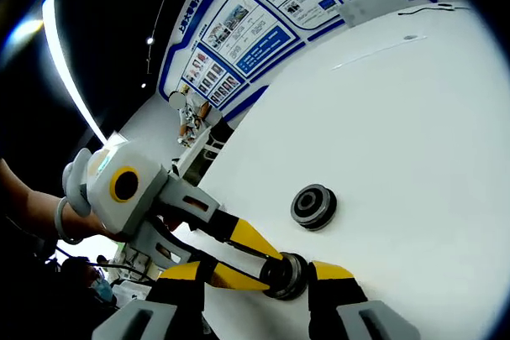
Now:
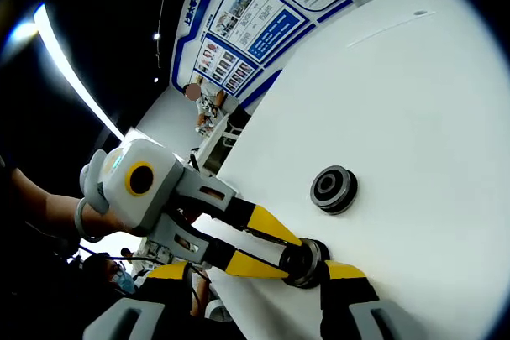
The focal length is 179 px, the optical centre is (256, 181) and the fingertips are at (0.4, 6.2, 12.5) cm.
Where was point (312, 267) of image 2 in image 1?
[292, 280]
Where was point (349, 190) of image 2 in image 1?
[328, 207]
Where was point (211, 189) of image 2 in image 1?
[194, 199]
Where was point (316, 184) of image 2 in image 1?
[296, 201]
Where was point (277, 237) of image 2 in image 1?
[258, 250]
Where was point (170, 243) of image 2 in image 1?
[151, 252]
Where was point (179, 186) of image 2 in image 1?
[162, 194]
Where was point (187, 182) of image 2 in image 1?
[171, 191]
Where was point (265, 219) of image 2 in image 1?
[247, 232]
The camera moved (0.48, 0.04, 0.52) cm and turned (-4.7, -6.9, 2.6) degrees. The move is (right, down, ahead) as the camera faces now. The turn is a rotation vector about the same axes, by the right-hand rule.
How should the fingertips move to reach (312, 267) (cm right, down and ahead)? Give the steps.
Match in image 1: (292, 280)
Lens distortion: too large to triangulate
Depth by eye ≈ 11.5 cm
Right of the camera ≈ 4.1 cm
Down from the camera ≈ 6.3 cm
From the fingertips = (right, down, depth) - fingertips = (4.1, 6.3, 11.5) - (0.4, 6.2, 12.5) = (3.7, 0.1, -1.0) cm
If I closed now, would that point be between the fingertips? maybe
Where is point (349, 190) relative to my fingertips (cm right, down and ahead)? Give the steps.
Match in image 1: (328, 207)
Lens distortion: small
Without the rotation = (328, 207) rotated by (4.7, 6.9, -2.6) degrees = (355, 189)
Disparity in x = 355 - 349 = 6 px, too small to triangulate
Depth by eye ≈ 13.2 cm
Right of the camera ≈ 7.6 cm
Down from the camera ≈ 0.7 cm
From the fingertips = (right, down, depth) - fingertips = (7.6, 0.7, 13.2) - (0.4, 6.2, 12.5) = (7.2, -5.5, 0.7) cm
If I closed now, would that point be between the fingertips? no
